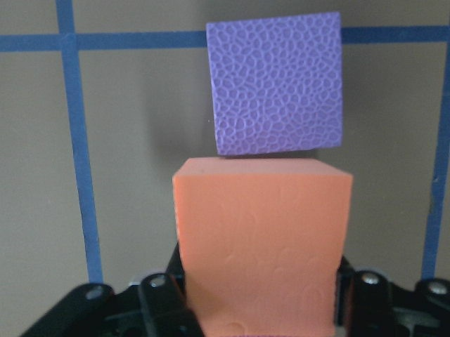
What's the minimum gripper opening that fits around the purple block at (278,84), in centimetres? 6 cm
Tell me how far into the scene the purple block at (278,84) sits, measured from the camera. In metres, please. 0.15 m
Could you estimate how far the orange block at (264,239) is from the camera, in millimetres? 119 mm
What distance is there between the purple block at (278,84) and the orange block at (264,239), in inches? 3 in
